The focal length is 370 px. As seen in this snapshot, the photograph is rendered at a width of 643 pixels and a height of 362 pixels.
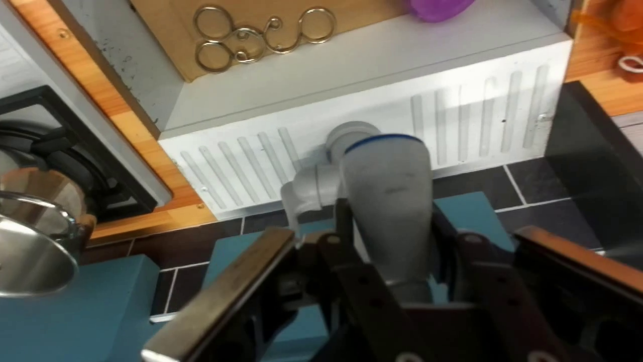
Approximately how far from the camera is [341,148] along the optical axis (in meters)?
0.300

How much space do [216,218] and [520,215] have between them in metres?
0.293

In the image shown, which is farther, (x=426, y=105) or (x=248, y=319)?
(x=426, y=105)

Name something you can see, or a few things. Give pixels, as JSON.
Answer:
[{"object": "spout", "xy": [389, 186]}]

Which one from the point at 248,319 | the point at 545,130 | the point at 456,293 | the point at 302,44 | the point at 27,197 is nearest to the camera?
the point at 248,319

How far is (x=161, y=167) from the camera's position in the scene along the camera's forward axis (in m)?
0.346

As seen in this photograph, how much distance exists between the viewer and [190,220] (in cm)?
40.0

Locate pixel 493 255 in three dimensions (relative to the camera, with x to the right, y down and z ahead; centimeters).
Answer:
(5.4, 2.3, 11.6)

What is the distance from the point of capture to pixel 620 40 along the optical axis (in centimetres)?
22.6

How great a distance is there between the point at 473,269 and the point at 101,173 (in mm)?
315

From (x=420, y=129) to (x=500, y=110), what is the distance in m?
0.063

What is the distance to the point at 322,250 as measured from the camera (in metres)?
0.118

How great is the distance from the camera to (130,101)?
30.1 centimetres

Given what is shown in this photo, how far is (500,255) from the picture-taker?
0.120 metres

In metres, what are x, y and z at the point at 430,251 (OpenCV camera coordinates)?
(0.046, 0.029, 0.156)

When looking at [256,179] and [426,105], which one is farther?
[256,179]

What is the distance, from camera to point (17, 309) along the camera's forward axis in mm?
360

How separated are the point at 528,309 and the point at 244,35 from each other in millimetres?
335
